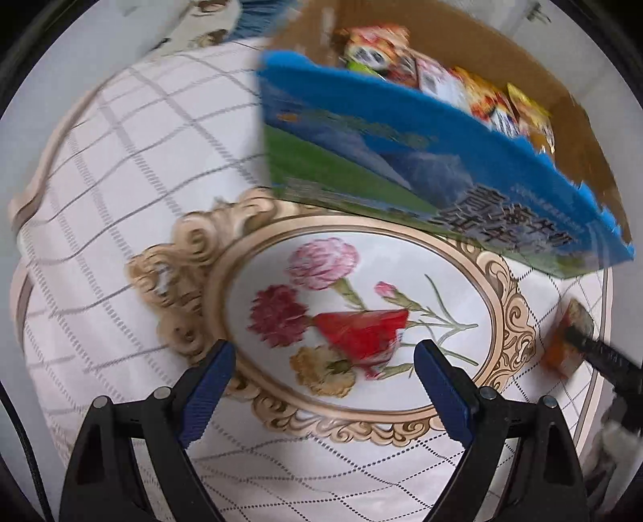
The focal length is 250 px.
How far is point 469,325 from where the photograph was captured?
16.0 centimetres

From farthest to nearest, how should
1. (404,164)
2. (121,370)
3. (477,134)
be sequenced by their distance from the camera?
(121,370) > (404,164) > (477,134)

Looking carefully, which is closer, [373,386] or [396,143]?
[396,143]

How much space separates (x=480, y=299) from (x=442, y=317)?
38 millimetres

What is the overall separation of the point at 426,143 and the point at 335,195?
0.068 metres

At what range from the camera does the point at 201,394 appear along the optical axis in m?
0.073

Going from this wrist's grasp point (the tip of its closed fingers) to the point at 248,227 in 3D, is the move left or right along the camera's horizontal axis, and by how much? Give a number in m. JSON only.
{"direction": "left", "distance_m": 0.046}

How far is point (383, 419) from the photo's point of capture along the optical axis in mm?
156

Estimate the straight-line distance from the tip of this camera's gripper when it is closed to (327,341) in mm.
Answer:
31

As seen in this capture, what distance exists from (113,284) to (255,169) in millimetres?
139

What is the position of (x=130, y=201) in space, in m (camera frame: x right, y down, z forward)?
(-0.145, -0.051, 0.142)

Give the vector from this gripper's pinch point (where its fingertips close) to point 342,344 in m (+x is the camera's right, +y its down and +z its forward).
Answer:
(0.015, 0.016, 0.027)

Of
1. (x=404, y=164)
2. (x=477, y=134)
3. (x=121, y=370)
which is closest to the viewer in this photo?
(x=477, y=134)

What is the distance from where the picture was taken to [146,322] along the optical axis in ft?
0.468

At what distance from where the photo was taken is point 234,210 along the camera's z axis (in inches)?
5.98

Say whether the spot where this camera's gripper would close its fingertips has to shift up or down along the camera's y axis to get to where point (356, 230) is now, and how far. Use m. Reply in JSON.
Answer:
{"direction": "up", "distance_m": 0.059}

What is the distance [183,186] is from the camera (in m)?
0.148

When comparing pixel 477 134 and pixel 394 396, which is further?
pixel 394 396

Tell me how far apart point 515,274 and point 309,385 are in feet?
0.630

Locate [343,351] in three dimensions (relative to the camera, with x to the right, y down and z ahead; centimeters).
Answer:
(1.5, 5.6, 15.8)

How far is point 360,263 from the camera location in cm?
15.8

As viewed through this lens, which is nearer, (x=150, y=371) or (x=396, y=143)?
(x=396, y=143)

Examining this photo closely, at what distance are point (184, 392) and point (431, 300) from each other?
156 millimetres

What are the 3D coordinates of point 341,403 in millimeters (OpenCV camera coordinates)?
(15, 97, 157)

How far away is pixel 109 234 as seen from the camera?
0.456 feet

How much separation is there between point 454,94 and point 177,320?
28.2 cm

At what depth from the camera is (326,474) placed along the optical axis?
0.490 feet
